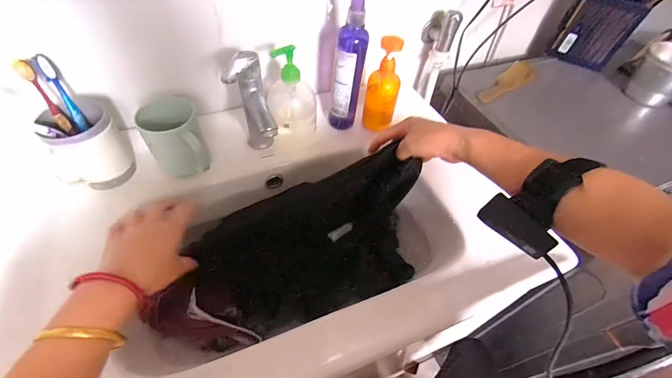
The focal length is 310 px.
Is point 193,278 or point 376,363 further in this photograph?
point 376,363

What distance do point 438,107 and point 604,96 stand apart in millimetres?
347

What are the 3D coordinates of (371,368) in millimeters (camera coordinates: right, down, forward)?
(116, 590, 1025)

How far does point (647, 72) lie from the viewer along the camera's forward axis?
2.018ft

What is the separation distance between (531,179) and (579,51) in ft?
1.954

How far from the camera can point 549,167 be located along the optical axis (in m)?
0.298

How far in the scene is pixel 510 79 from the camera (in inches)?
25.50

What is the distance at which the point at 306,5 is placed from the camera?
1.688 feet

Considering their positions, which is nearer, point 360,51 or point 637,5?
point 360,51

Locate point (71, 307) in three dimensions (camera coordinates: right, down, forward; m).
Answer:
(-0.224, 0.101, 0.265)

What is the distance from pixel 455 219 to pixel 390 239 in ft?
0.347

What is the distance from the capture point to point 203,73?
51.5cm

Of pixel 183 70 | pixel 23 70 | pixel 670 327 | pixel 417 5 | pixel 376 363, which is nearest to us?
pixel 670 327

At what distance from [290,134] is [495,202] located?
14.07 inches

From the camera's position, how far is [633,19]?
0.613 metres

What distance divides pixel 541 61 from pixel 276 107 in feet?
2.222

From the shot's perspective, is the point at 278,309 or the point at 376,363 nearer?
the point at 278,309

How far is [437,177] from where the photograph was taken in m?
0.518

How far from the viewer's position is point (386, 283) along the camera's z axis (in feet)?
1.618

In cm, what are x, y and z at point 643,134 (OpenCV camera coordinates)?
(59.9, -10.6, 60.8)

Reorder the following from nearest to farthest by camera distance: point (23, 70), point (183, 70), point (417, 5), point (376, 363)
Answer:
point (23, 70) < point (183, 70) < point (417, 5) < point (376, 363)

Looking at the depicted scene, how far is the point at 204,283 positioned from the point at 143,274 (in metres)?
0.152

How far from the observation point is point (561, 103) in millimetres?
771
